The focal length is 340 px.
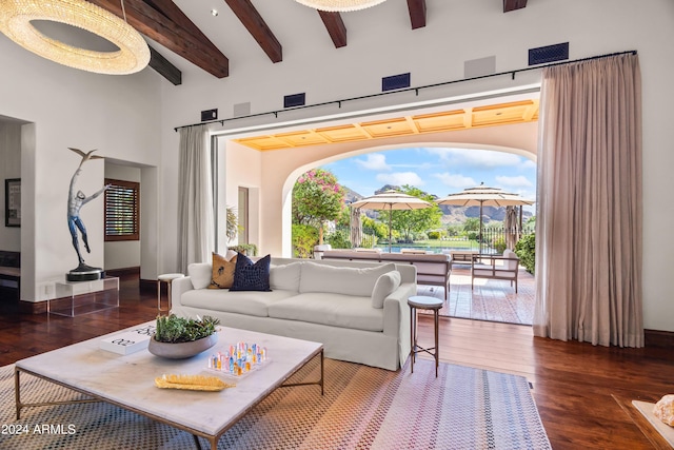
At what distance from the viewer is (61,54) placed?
9.14ft

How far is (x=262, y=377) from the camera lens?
6.21ft

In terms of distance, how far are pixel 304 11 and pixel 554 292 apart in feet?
15.4

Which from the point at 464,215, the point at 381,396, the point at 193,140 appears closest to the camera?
the point at 381,396

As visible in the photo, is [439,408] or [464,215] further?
[464,215]

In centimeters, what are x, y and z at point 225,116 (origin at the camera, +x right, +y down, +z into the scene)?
(-185, -181, 567)

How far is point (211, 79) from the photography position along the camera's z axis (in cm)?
580

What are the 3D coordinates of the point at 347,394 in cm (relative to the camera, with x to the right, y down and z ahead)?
(7, 123, 246)

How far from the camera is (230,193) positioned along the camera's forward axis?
8.20m

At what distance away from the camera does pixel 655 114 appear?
341 centimetres

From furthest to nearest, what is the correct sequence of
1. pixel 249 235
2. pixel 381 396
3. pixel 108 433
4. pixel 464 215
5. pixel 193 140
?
1. pixel 464 215
2. pixel 249 235
3. pixel 193 140
4. pixel 381 396
5. pixel 108 433

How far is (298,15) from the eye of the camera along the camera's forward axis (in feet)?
15.4

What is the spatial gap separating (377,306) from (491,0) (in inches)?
149

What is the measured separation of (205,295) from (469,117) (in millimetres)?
5414

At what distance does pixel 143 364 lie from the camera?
2.05 m

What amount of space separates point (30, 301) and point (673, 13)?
826 cm

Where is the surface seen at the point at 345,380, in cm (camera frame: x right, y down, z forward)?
(7, 122, 267)

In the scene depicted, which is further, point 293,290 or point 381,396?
point 293,290

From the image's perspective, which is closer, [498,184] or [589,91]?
[589,91]

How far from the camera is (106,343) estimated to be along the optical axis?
7.39ft

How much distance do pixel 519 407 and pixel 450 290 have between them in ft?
12.5

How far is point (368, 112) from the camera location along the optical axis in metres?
4.76

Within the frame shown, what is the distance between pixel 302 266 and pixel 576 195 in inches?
120
